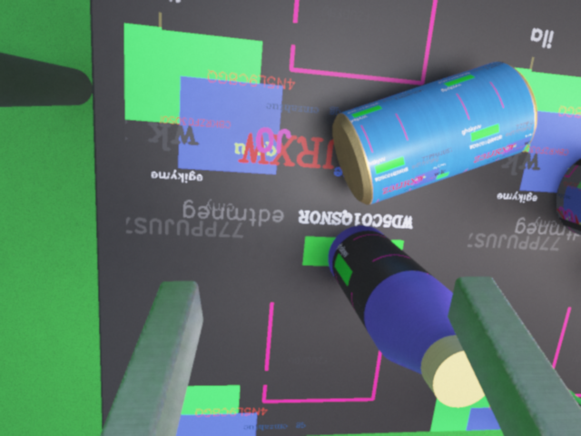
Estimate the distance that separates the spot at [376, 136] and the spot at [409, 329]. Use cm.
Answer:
11.7
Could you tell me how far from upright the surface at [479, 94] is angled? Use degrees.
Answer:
54
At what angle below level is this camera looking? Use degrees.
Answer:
73
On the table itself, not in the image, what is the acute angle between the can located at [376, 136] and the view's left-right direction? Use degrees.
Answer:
17
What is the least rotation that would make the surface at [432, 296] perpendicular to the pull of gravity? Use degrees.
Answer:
67
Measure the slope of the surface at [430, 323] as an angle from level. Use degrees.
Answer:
68
